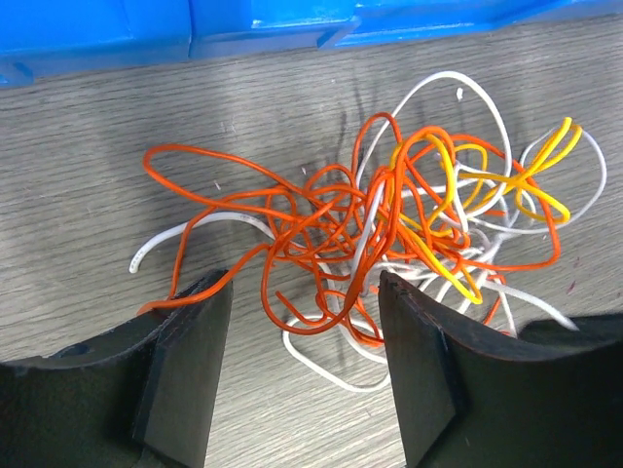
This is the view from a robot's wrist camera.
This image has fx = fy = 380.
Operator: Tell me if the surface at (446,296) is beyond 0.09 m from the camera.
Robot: Yes
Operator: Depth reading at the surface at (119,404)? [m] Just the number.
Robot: 0.062
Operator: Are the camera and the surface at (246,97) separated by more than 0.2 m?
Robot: No
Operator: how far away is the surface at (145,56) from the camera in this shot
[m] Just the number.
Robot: 0.095
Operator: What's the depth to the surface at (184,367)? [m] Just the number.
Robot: 0.094
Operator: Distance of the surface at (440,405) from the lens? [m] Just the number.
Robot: 0.082
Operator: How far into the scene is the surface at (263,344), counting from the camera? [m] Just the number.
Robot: 0.165
